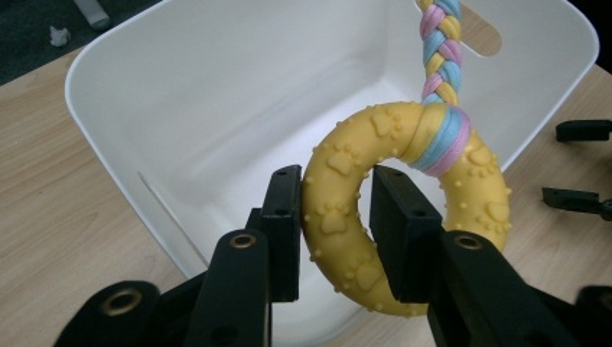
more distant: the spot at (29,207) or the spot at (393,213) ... the spot at (29,207)
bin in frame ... yes
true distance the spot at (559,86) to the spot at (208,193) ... 26.9 cm
